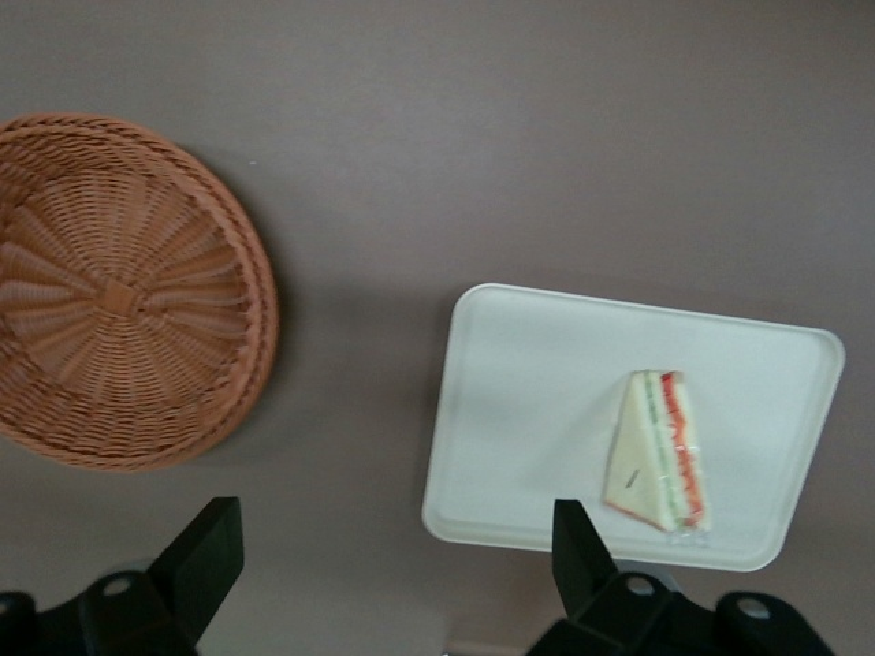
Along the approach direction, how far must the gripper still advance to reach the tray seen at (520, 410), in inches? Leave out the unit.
13.4
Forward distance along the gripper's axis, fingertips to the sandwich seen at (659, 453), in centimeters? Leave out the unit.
28.5
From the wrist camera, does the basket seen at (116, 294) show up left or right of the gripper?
left
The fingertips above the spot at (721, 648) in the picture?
yes
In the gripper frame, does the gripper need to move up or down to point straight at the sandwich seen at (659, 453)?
down
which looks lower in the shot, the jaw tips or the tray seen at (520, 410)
the jaw tips
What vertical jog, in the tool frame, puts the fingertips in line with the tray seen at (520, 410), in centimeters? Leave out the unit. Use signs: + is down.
+7.8
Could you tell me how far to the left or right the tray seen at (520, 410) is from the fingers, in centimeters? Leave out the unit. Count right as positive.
+9.1
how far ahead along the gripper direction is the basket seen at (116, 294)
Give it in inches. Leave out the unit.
12.3
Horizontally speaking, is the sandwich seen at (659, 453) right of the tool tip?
yes
